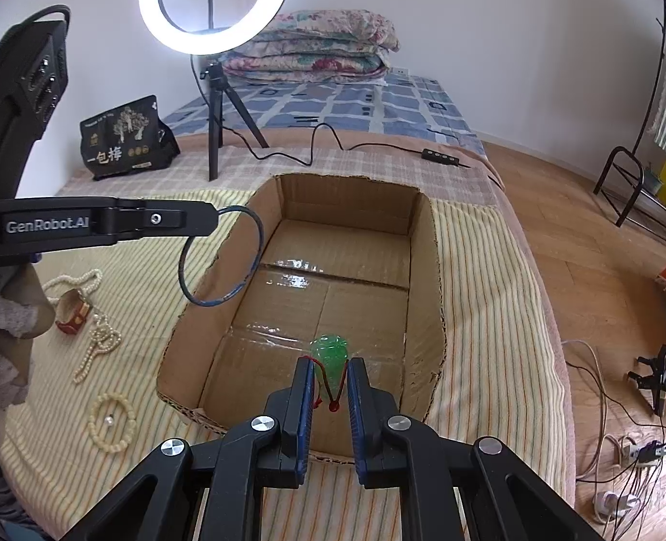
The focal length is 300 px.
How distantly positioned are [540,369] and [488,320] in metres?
0.074

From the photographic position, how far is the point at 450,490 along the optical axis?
0.049 m

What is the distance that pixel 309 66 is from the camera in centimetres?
95.0

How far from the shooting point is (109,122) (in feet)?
1.383

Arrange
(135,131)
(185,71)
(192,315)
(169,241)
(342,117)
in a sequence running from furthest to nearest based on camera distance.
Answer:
(185,71) > (342,117) > (135,131) > (169,241) > (192,315)

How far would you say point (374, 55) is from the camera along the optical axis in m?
0.887

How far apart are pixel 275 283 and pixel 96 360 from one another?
21.1 cm

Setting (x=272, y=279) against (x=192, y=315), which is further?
(x=272, y=279)

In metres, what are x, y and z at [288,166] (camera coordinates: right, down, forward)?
(-0.071, -0.168, 0.456)

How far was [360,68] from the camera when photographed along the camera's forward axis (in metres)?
0.937

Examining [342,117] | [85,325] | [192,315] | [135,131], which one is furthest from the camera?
[342,117]

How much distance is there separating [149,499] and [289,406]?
52 millimetres

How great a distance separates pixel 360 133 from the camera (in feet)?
1.819

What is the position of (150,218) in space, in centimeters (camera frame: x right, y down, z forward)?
(-7.8, -2.4, 10.9)

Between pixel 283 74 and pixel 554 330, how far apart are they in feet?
3.911

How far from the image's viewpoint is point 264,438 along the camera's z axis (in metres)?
0.069

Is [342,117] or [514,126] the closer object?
[342,117]

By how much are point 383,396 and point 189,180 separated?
0.479 metres

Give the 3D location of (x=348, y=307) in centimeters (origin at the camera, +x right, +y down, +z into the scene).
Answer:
(1.4, 3.3, 26.5)

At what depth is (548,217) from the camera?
0.969 metres

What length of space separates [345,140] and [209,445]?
552 millimetres

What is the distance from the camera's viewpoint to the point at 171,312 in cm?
26.3
